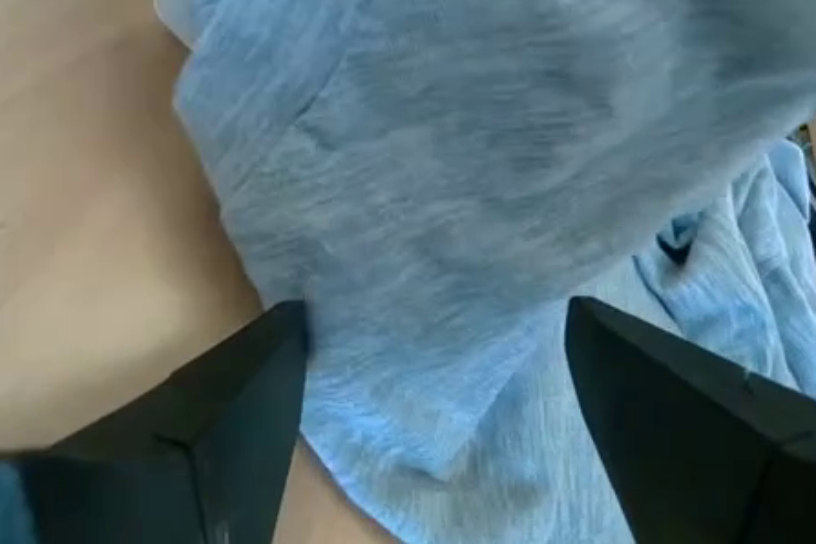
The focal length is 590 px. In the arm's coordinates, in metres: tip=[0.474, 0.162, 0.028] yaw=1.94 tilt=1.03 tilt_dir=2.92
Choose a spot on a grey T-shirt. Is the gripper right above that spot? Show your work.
Grey T-shirt: pixel (486, 143)
Where the gripper would land: (407, 342)
Gap right in the picture ≈ -0.013 m, after correcting for the viewing angle (in raw pixels, the point is right of the landing spot)
Gap up in the picture ≈ 0.024 m
Picture right, in the arm's axes = (cos(yaw), sin(yaw)) = (cos(1.94), sin(1.94)) = (-0.361, 0.933)
Picture up, in the arm's axes = (-sin(yaw), cos(yaw)) = (-0.933, -0.361)
Move = gap right × picture right + gap up × picture up = -0.013 × (-0.361, 0.933) + 0.024 × (-0.933, -0.361) = (-0.018, -0.021) m
New position = tip + move = (0.474, 0.162) + (-0.018, -0.021) = (0.456, 0.141) m
Distance to move = √((-0.018)² + (-0.021)²) = 0.028 m
Lined up (within 0.02 m)? 0.028 ≥ 0.02, so no
